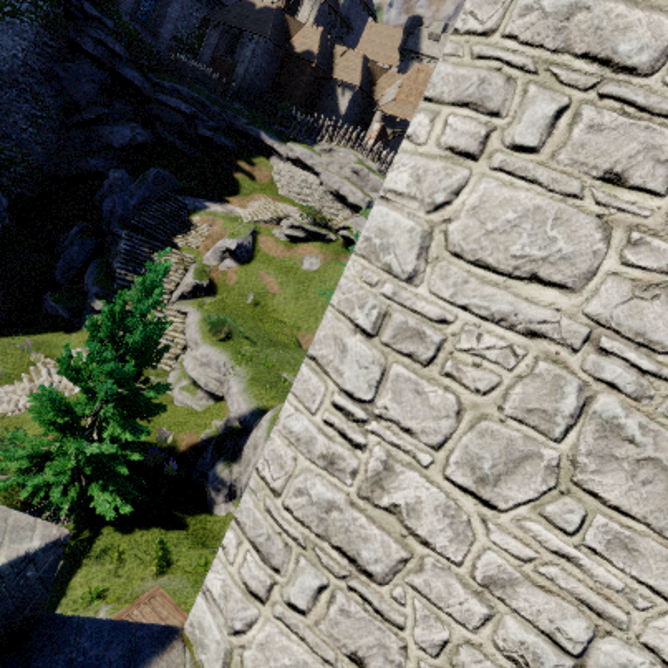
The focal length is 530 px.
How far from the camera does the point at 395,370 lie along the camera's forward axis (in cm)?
372

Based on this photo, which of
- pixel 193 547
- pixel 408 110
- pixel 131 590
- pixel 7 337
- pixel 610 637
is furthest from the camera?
pixel 408 110

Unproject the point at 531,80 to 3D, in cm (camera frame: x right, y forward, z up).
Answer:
(122, 322, 159)

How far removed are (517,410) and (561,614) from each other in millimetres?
1217

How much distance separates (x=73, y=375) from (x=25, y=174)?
24.2m

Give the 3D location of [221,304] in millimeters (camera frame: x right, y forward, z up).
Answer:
(-5773, 26738, 1639)

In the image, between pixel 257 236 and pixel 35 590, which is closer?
pixel 35 590

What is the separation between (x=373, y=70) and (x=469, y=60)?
48778 millimetres

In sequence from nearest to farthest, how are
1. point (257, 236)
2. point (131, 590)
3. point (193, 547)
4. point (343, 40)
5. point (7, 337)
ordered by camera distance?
point (131, 590) < point (193, 547) < point (7, 337) < point (257, 236) < point (343, 40)

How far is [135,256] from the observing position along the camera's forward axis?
90.3 feet

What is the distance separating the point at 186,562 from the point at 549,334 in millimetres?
13170

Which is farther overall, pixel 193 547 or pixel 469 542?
pixel 193 547

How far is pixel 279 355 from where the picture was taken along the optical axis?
872 inches

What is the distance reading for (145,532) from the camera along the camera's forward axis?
14726 mm

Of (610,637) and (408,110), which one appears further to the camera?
(408,110)

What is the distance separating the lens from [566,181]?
10.5 ft

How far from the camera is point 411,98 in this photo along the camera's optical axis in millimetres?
42149

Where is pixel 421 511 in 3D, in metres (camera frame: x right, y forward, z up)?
(0.58, 3.71, -1.17)

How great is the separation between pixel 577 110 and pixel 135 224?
30.2 metres

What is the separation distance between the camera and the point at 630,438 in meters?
3.18

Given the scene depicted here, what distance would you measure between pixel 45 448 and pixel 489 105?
14958mm

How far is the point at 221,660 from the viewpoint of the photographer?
4.48 metres

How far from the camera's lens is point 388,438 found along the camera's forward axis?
3772 millimetres
